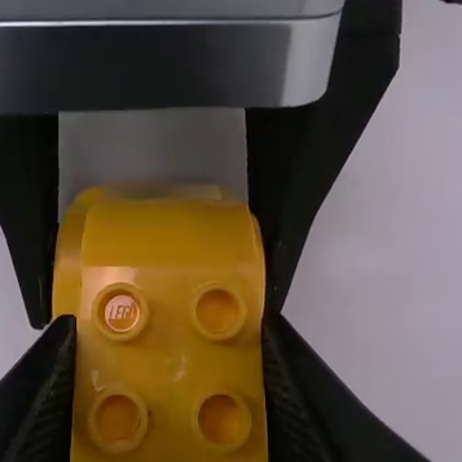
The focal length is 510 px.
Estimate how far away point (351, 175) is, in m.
0.18
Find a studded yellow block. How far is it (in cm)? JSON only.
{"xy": [159, 267], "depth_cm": 8.8}
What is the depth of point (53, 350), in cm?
7.8
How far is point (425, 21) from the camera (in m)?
0.22
